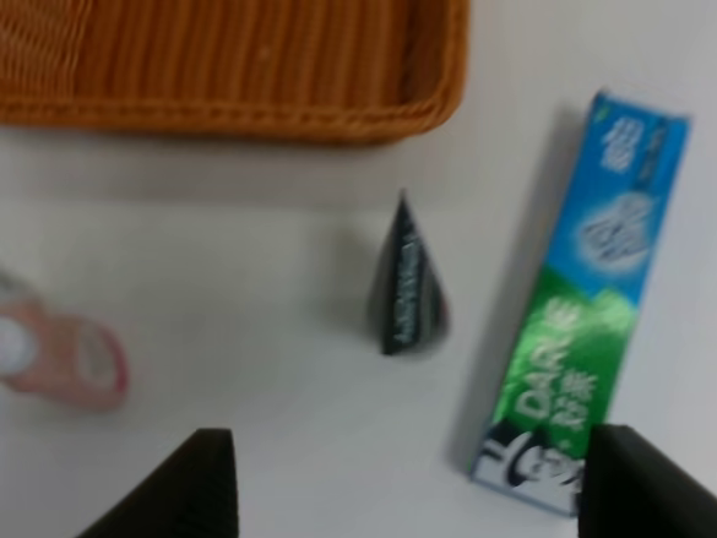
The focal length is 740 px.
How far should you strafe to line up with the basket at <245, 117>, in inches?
3.0 left
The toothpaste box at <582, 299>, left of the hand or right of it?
right
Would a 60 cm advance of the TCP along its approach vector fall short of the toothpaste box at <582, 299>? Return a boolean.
False
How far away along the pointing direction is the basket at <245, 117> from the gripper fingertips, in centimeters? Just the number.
28.6
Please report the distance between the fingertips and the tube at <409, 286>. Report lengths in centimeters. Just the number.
22.5
